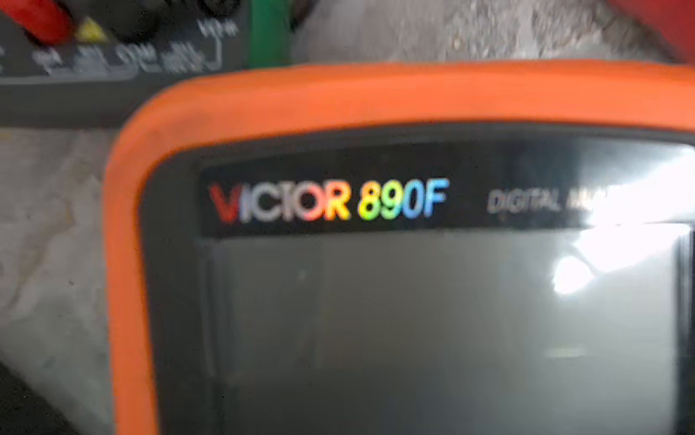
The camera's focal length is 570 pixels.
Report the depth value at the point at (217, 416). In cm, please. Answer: 6.4 cm
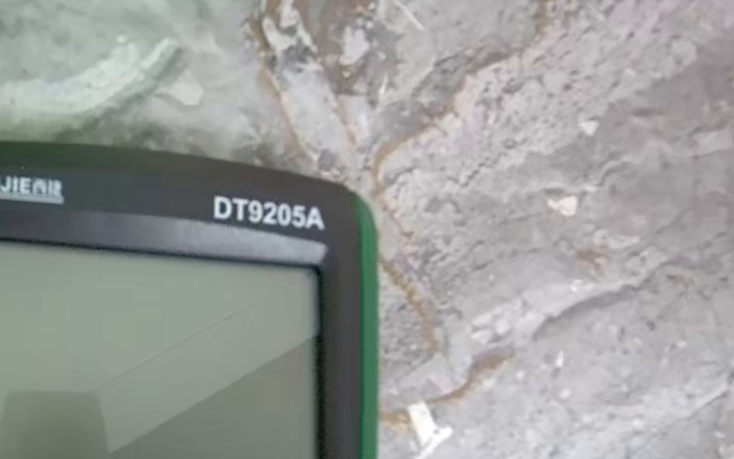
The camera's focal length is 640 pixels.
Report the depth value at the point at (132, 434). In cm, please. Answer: 8.6 cm
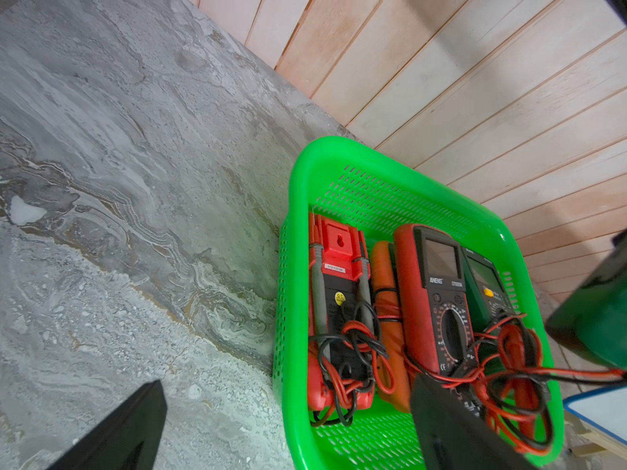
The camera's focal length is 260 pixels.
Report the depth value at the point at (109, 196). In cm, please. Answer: 20.5 cm
